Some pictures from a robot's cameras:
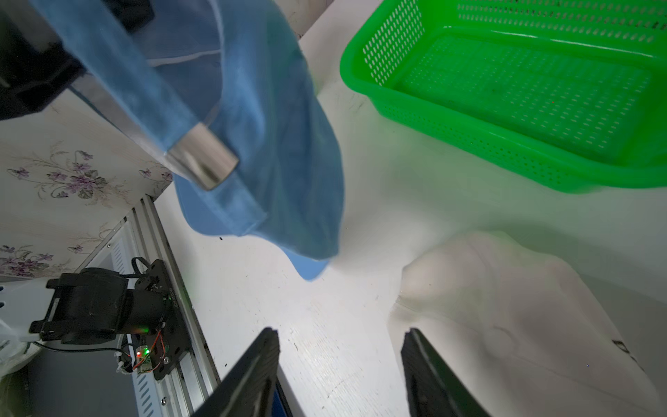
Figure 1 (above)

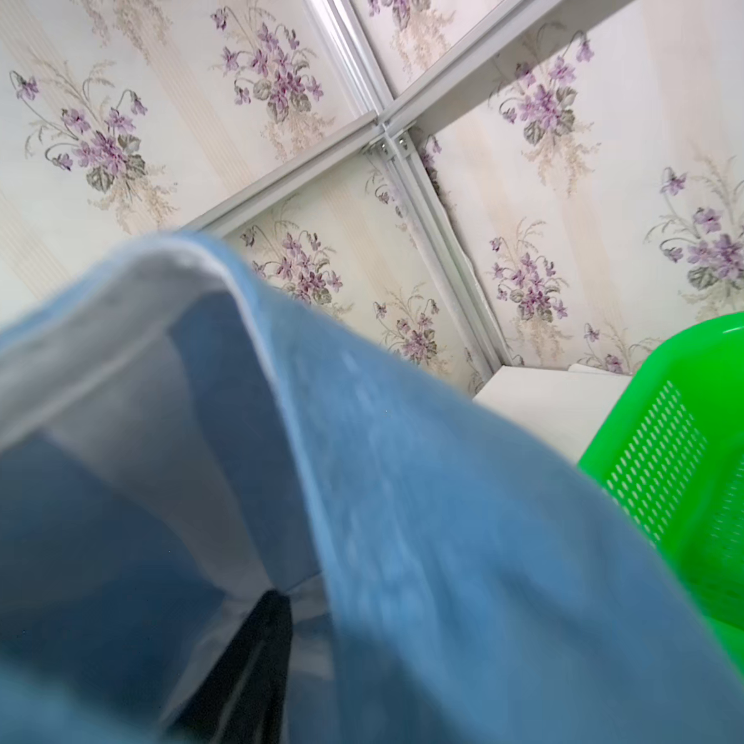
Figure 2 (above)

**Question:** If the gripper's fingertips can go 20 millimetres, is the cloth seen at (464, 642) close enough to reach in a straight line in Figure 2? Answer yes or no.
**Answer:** no

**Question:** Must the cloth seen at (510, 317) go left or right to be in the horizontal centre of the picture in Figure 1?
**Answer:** left

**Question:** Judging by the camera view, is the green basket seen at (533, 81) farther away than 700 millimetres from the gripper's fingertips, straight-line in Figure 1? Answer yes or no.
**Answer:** no

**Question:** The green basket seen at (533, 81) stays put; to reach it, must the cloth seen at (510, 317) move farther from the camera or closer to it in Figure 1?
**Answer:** farther

